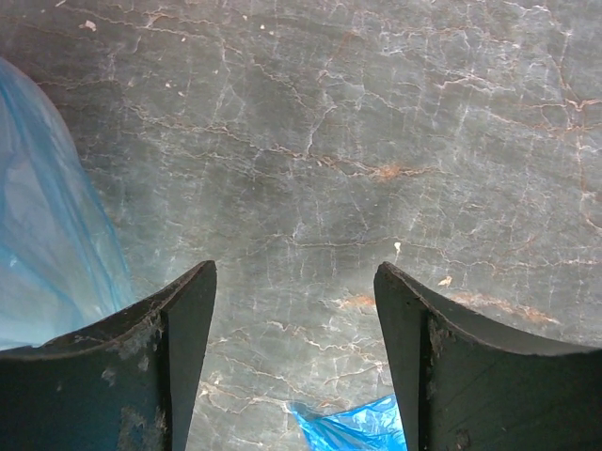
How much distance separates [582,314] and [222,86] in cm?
33.0

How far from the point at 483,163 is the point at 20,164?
0.981 feet

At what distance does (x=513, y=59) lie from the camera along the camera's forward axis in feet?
0.88

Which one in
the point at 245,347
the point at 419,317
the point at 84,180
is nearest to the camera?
the point at 419,317

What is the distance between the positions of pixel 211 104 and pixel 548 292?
296mm

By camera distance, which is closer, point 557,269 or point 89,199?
point 89,199

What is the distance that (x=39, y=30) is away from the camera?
9.81 inches

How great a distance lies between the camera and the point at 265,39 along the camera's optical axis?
25.7 cm

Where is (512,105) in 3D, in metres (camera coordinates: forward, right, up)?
(0.271, 0.158, 0.090)

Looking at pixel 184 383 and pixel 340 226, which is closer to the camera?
pixel 184 383

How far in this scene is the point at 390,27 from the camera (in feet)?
0.85

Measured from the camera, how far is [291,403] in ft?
0.95

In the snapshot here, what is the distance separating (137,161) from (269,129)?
0.318 feet

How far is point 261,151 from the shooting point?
0.872 ft

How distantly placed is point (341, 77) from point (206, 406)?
0.27m

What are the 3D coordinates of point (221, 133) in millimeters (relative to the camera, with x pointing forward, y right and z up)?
(263, -56, 66)

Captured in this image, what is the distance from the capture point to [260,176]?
0.27 m

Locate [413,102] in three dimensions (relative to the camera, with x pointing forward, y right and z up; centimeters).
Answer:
(26.7, 8.3, 9.0)

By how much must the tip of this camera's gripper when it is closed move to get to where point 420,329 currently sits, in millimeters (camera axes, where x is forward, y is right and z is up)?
(-54, 34, -9)

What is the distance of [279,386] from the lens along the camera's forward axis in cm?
28.7

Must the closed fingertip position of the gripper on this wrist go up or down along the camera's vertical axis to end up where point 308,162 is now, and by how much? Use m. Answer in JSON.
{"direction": "up", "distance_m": 0.065}

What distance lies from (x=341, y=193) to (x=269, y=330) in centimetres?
11.8

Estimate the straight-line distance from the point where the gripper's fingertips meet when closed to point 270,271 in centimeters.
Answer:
12.9

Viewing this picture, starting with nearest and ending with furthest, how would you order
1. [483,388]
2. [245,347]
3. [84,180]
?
[483,388] < [84,180] < [245,347]

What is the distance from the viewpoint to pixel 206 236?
271mm

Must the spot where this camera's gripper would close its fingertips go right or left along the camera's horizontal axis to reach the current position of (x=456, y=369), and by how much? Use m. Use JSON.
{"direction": "right", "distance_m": 0.034}

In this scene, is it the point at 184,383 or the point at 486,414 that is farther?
the point at 184,383
